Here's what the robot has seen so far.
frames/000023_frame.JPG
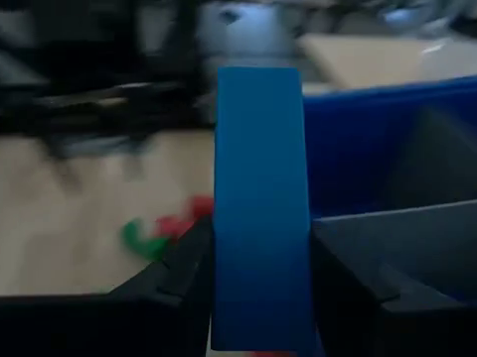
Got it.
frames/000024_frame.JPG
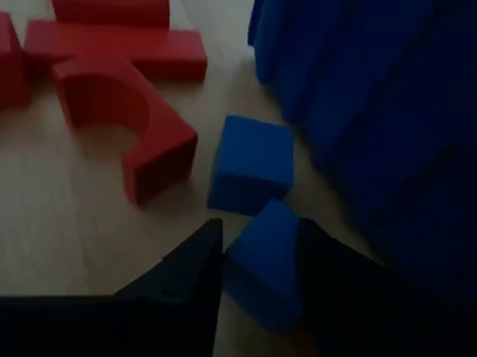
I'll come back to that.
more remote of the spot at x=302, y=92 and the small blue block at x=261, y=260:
spot at x=302, y=92
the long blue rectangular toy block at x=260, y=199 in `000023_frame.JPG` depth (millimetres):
95
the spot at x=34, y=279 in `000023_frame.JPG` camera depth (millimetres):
389
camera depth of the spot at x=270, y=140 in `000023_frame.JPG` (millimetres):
101
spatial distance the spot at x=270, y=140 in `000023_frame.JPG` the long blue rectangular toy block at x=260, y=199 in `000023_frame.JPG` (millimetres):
19
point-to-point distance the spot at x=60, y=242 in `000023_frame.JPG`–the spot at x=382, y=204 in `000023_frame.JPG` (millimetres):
475
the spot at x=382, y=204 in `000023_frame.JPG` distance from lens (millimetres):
506
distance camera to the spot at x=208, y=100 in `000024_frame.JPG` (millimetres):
174
